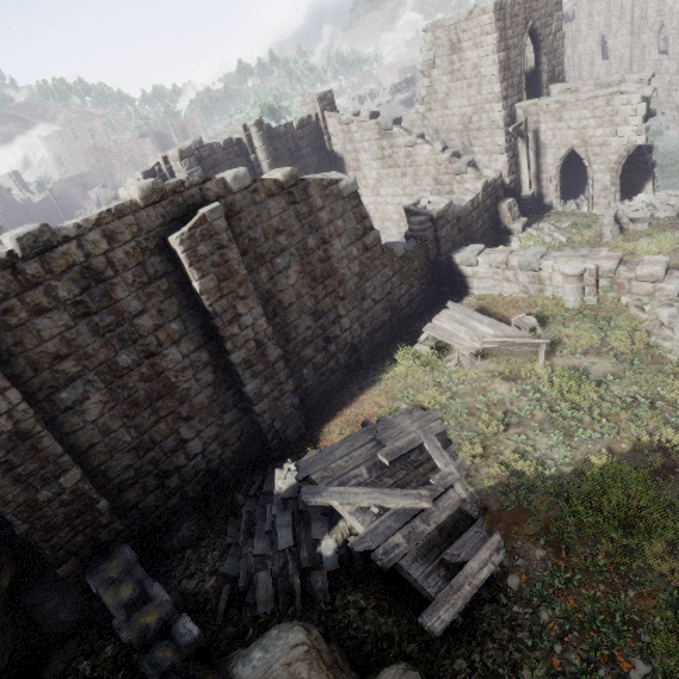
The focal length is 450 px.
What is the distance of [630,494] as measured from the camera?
25.9ft

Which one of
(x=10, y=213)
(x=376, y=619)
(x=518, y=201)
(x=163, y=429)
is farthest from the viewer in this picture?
(x=10, y=213)

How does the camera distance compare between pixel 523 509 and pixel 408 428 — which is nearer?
pixel 523 509

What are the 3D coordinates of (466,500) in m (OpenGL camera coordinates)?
(2.61, -3.27, -9.32)

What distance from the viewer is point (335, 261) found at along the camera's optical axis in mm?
13316

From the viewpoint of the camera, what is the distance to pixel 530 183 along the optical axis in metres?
22.5

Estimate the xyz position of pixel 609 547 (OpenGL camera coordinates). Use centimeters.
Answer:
(462, -353, -774)

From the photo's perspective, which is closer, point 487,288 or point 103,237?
point 103,237

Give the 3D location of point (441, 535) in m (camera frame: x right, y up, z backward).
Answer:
(1.91, -3.63, -8.52)

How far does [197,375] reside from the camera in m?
10.7

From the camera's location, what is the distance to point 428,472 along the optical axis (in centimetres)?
994

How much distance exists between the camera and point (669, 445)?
8.78m

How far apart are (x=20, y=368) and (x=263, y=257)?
561 centimetres

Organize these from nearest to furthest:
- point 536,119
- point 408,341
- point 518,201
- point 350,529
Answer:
point 350,529, point 408,341, point 536,119, point 518,201

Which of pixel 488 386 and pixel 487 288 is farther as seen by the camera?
pixel 487 288

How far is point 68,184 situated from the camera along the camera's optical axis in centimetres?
7583

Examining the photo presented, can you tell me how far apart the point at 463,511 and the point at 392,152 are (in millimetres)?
17950

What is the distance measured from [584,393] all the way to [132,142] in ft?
280

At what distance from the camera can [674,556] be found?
288 inches

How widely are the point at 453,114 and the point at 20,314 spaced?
22937mm

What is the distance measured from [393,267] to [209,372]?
7433 mm

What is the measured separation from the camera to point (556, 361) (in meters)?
12.3

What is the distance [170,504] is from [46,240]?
6.52m
